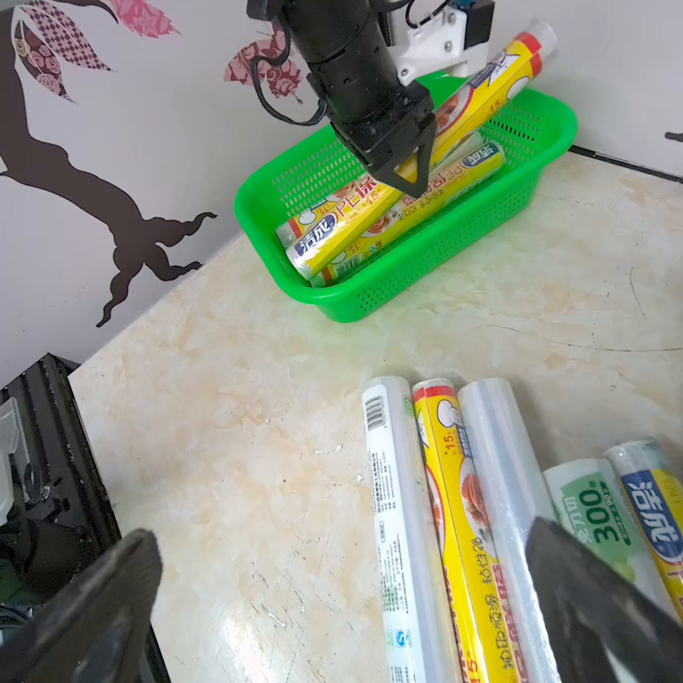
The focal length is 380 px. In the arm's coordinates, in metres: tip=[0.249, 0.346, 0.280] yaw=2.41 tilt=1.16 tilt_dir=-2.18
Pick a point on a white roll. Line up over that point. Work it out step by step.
White roll: pixel (421, 648)
Where the gripper would land: (425, 619)
Error right in the picture: about -0.004 m
Error up in the picture: about -0.015 m
Picture right, in the arm's axes = (cos(yaw), sin(yaw)) = (cos(2.41), sin(2.41)) = (-0.744, 0.668)
Picture up, in the arm's axes = (-sin(yaw), cos(yaw)) = (-0.668, -0.744)
Move = error right * picture right + error up * picture up = -0.004 * (-0.744, 0.668) + (-0.015) * (-0.668, -0.744) = (0.013, 0.008) m
Target = tip + move = (0.249, 0.346) + (0.013, 0.008) = (0.262, 0.354) m
Length of the move = sqrt(0.013^2 + 0.008^2) = 0.015 m
Already lined up (within 0.02 m)? 0.015 < 0.02, so yes
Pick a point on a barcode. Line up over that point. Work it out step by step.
Barcode: pixel (375, 406)
Where the gripper would land: (425, 619)
Error right in the picture: about -0.025 m
Error up in the picture: about 0.148 m
Picture right, in the arm's axes = (cos(yaw), sin(yaw)) = (cos(2.41), sin(2.41)) = (-0.744, 0.668)
Picture up, in the arm's axes = (-sin(yaw), cos(yaw)) = (-0.668, -0.744)
Move = error right * picture right + error up * picture up = -0.025 * (-0.744, 0.668) + 0.148 * (-0.668, -0.744) = (-0.080, -0.127) m
Target = tip + move = (0.249, 0.346) + (-0.080, -0.127) = (0.169, 0.219) m
Length of the move = sqrt((-0.080)^2 + (-0.127)^2) = 0.150 m
Already lined up (within 0.02 m)? 0.150 >= 0.02, so no
